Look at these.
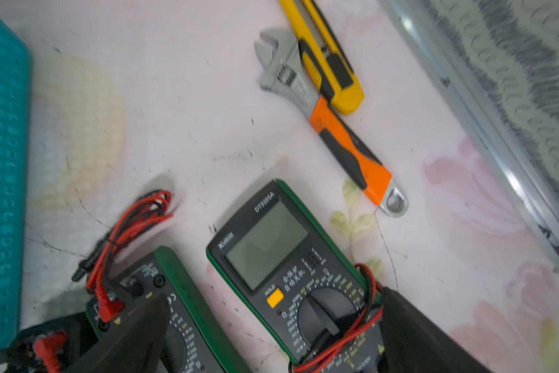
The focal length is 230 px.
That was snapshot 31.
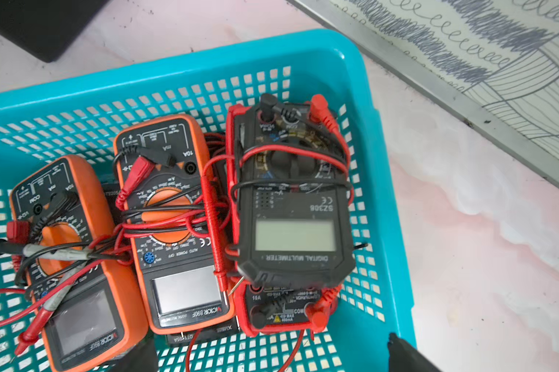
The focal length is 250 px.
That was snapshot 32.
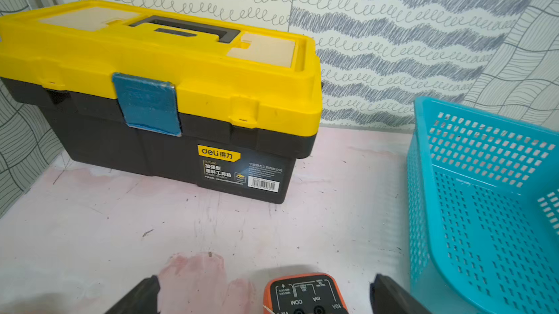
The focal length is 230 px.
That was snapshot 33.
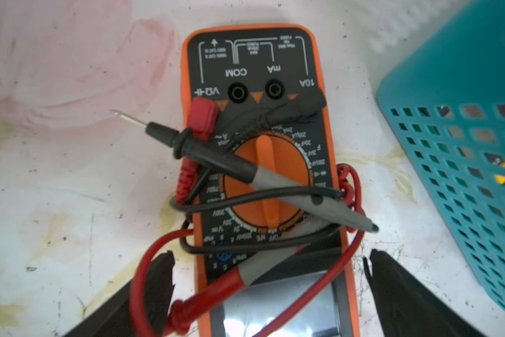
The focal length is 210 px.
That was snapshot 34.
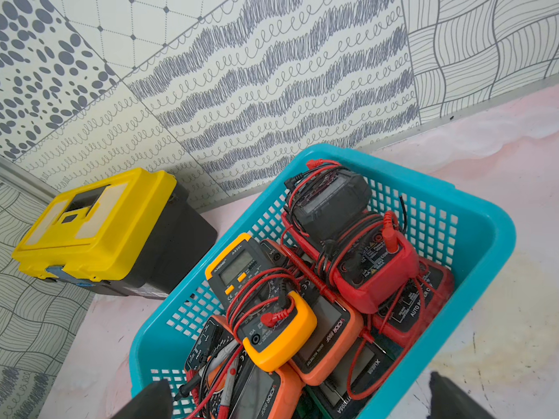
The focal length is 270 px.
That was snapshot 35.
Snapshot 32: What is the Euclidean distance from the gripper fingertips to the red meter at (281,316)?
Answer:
~9.1cm.
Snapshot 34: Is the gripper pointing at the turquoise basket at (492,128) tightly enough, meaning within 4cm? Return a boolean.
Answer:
False
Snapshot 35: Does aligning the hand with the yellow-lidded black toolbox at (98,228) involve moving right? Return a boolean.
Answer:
False
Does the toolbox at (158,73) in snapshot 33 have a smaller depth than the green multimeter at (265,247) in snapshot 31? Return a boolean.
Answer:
False
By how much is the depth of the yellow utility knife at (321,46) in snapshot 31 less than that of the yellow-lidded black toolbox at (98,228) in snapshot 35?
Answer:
17.6cm.
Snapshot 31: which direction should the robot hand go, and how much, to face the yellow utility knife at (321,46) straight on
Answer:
4.5cm right, 9.3cm up.
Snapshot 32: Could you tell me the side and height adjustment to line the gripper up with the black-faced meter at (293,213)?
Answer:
1.4cm right, 2.4cm up.
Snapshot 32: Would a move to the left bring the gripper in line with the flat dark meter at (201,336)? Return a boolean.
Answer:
True
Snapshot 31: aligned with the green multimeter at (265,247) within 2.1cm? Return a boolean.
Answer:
False
